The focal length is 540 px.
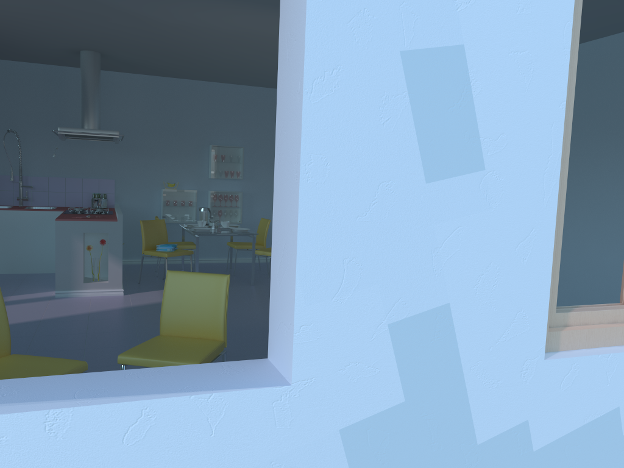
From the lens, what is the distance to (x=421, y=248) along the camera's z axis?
1355mm

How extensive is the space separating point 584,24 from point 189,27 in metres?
3.25

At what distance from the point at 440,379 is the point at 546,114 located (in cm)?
76

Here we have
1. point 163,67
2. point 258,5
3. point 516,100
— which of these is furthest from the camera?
point 163,67

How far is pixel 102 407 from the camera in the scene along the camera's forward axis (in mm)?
1119

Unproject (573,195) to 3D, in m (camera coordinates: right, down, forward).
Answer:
(2.22, -0.33, 4.59)

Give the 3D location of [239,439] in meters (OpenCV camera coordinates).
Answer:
(-0.17, 0.47, 1.23)

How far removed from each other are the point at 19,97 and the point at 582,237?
6401 millimetres

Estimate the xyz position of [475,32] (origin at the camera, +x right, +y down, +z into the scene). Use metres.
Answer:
(0.41, -0.50, 1.34)

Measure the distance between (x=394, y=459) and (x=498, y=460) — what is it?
0.34 metres

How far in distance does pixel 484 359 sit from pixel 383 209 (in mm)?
518

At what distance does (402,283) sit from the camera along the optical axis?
134 centimetres

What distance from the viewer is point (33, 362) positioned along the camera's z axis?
2.29 metres

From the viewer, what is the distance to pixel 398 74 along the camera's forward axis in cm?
128

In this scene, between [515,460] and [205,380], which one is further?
[515,460]

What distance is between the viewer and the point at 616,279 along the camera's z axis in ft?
13.5

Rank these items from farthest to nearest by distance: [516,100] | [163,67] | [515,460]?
[163,67] > [515,460] > [516,100]

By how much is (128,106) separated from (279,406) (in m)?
6.55

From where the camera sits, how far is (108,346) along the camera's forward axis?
3747 millimetres

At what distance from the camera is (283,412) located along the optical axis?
4.15 feet

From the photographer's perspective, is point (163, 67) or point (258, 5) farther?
point (163, 67)

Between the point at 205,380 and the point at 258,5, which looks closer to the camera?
the point at 205,380

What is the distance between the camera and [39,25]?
4.88 metres
